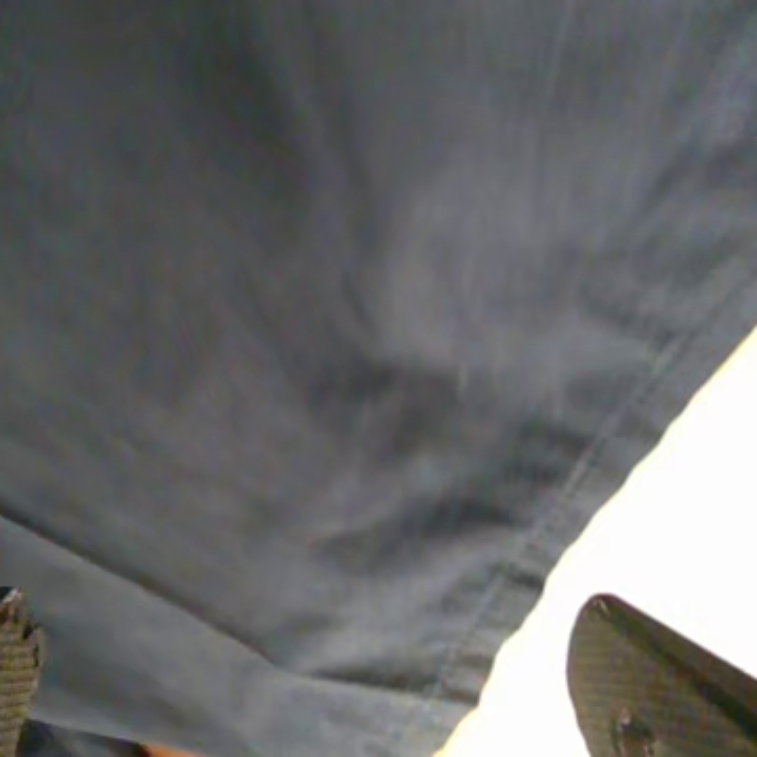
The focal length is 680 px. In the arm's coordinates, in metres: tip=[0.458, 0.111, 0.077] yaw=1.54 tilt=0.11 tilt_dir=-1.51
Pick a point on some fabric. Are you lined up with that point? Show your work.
Fabric: at (188, 314)
Spot straight below the gripper: (341, 371)
Offset right in the picture ~ -0.039 m
Offset up in the picture ~ 0.013 m
Picture right, in the arm's axes = (cos(yaw), sin(yaw)) = (cos(1.54), sin(1.54)) = (0.031, 1.000)
Picture up, in the arm's axes = (-sin(yaw), cos(yaw)) = (-1.000, 0.031)
Move = offset right * picture right + offset up * picture up = -0.039 * (0.031, 1.000) + 0.013 * (-1.000, 0.031) = (-0.014, -0.039) m
New position = tip + move = (0.458, 0.111) + (-0.014, -0.039) = (0.444, 0.072) m
Distance to move = sqrt((-0.014)**2 + (-0.039)**2) = 0.041 m
Lined up (within 0.02 m)? 0.041 >= 0.02, so no
